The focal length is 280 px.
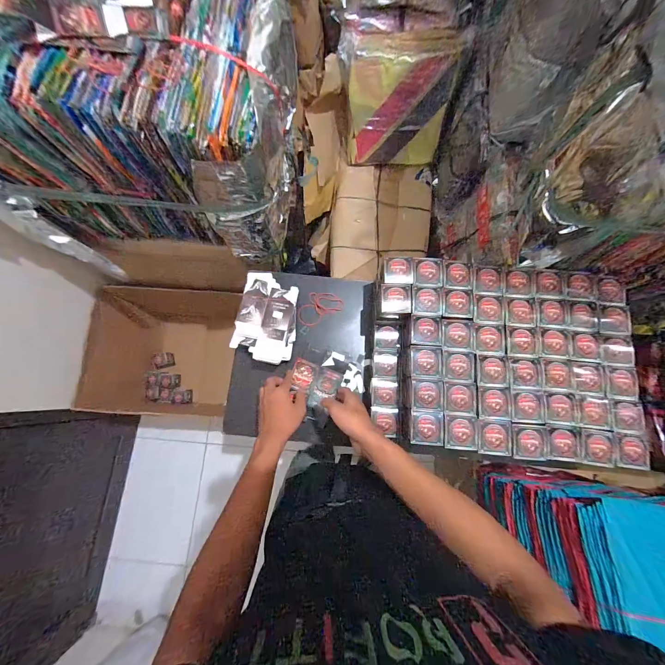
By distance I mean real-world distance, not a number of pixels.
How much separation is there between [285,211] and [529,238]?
62.6 cm

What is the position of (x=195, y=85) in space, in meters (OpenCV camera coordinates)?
(-0.210, -0.379, 0.434)

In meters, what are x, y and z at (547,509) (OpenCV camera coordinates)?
(0.487, 0.401, 0.642)

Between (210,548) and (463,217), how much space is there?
1.13m

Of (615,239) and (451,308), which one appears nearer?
(451,308)

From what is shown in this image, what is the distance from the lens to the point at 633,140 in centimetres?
45.3

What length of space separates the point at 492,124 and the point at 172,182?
0.90m

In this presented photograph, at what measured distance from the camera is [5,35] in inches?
16.66

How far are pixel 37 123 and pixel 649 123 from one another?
0.92 m

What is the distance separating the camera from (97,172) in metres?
0.53

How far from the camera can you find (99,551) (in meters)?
1.23

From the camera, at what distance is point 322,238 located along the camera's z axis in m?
1.26

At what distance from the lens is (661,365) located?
982 mm

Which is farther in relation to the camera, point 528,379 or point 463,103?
point 463,103

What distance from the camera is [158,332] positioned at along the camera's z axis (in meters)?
1.31

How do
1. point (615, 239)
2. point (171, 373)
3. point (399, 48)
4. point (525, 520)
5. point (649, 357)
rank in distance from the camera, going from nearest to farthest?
point (615, 239), point (525, 520), point (399, 48), point (649, 357), point (171, 373)

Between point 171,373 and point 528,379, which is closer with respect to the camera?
point 528,379

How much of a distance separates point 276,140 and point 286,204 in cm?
20.8

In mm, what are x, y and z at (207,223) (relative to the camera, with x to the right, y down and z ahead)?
(-288, -250, 650)

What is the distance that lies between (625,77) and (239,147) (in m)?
0.67

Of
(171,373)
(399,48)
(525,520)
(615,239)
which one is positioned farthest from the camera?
(171,373)

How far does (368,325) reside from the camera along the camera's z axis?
69.5cm

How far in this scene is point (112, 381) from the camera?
45.42 inches
